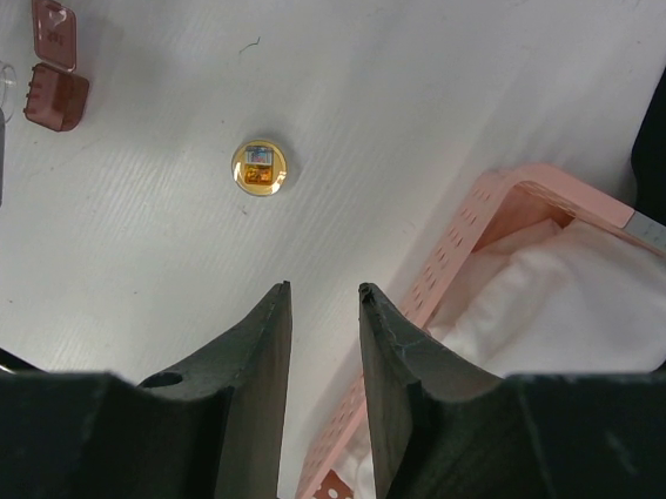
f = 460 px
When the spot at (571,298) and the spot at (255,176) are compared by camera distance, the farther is the spot at (255,176).
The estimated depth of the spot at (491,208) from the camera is 24.0 centimetres.
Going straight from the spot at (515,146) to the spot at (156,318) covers 28.8 centimetres.
